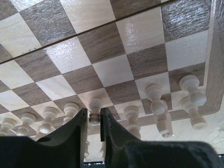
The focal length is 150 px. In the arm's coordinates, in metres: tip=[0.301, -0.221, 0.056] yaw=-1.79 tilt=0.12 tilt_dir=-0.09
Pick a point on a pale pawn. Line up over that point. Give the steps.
Pale pawn: at (95, 105)
Going straight down, the gripper lands at: (96, 110)
Error right in the picture: about -0.002 m
Error up in the picture: about -0.005 m, after correcting for the viewing angle (in raw pixels, the point is above the landing spot)
Picture right, in the arm's axes = (cos(yaw), sin(yaw)) = (cos(-1.79), sin(-1.79)) = (-0.217, -0.976)
Picture up, in the arm's axes = (-sin(yaw), cos(yaw)) = (0.976, -0.217)
Move = error right * picture right + error up * picture up = -0.002 * (-0.217, -0.976) + (-0.005) * (0.976, -0.217) = (-0.004, 0.003) m
Goal = tip + move = (0.301, -0.221) + (-0.004, 0.003) = (0.297, -0.218) m
Length of the move = sqrt((-0.004)^2 + 0.003^2) = 0.005 m
Already lined up (within 0.02 m)? 0.005 < 0.02, so yes
